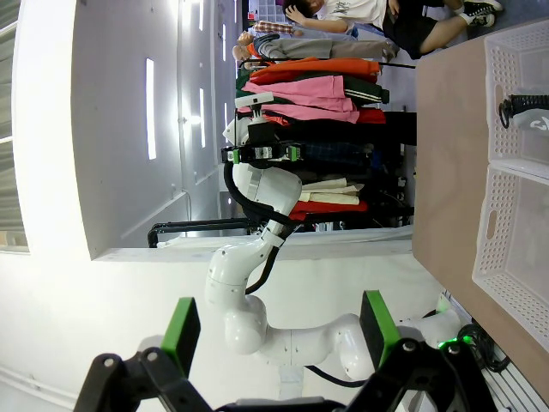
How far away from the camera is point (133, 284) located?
6.116 feet

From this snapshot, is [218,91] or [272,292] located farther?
[218,91]

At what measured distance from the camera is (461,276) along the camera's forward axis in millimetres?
623

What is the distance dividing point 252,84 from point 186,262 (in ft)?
3.775

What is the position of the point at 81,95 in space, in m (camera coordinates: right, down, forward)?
(-1.343, -0.797, 1.757)

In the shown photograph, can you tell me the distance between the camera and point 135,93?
103.37 inches

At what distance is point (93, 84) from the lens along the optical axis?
6.229 ft

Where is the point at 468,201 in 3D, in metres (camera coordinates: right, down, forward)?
(0.425, -0.021, 0.596)

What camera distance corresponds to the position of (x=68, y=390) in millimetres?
2046

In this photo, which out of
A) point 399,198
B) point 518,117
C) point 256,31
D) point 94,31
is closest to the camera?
point 518,117

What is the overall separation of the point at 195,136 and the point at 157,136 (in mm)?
1433

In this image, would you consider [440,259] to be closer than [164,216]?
Yes

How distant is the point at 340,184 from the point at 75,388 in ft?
9.257

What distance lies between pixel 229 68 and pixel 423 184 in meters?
6.455

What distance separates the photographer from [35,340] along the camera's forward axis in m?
1.950

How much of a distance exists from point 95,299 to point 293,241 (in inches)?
58.48

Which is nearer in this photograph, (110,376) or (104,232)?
(110,376)

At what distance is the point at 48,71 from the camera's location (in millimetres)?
1553

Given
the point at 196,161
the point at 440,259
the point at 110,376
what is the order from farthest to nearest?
the point at 196,161 → the point at 440,259 → the point at 110,376

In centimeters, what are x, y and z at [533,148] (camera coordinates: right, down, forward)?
(42.0, -10.1, 37.4)

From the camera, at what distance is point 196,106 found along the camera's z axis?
4.632 m

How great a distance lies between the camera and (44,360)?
198.6cm

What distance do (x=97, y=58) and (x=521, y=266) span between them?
2634 millimetres
